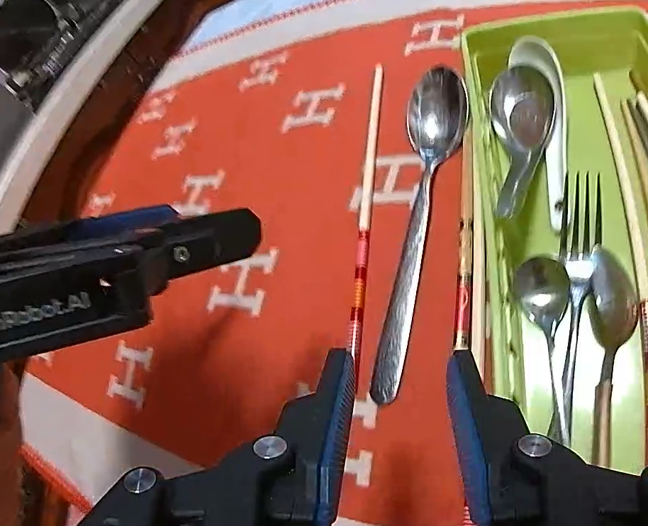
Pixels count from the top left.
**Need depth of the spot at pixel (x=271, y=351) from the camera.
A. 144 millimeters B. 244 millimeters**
B.

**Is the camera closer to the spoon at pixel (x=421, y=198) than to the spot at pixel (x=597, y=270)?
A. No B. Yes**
A.

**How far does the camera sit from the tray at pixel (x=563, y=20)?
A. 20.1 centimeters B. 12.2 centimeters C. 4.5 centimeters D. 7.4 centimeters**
A.

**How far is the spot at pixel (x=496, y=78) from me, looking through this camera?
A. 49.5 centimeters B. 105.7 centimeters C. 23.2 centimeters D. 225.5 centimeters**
C.

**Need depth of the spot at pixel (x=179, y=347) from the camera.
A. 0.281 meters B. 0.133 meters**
A.

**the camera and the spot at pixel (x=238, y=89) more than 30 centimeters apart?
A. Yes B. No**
A.

